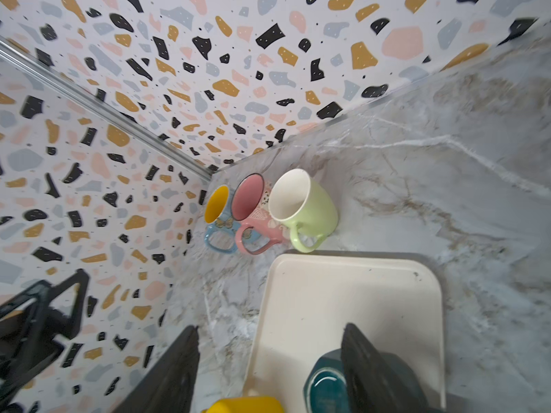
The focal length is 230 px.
> If the gripper moved sideways into the pale green mug, which side of the gripper, right or left, would lead into the contact, as the camera sees it? Return JSON.
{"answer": "right"}
> Would moving the gripper left in the camera's view bring it closer to the pale green mug? Return JSON.
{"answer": "no"}
